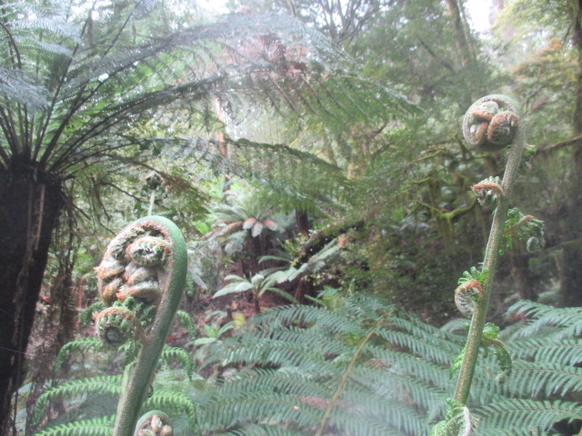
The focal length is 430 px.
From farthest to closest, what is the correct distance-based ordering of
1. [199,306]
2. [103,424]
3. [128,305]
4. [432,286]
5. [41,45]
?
[199,306]
[432,286]
[41,45]
[103,424]
[128,305]

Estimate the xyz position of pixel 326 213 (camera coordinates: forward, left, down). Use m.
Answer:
(2.63, -0.22, -0.03)

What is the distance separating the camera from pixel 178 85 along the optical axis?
156cm

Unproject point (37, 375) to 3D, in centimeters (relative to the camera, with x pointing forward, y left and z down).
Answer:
(118, 70, 44)

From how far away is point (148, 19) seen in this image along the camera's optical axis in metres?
1.54

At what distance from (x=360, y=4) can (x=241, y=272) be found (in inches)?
99.3

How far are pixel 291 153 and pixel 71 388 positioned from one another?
1184 millimetres

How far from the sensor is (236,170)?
159 cm

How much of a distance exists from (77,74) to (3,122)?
0.83 feet

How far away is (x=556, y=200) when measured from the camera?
1916 mm

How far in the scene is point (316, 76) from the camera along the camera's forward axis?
5.25ft

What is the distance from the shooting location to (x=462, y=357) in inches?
18.3

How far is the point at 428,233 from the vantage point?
88.7 inches

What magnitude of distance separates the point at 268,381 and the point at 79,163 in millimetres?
971

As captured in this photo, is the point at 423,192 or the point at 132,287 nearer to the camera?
the point at 132,287

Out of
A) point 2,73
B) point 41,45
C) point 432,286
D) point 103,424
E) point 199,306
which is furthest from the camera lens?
point 199,306

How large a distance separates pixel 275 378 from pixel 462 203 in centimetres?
145

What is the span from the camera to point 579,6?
188 centimetres

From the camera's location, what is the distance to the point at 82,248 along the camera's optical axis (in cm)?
167

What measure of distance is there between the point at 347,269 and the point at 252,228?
1442mm

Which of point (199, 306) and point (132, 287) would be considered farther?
point (199, 306)

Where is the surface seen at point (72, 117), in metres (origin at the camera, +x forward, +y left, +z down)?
(1.48, 0.76, -0.35)
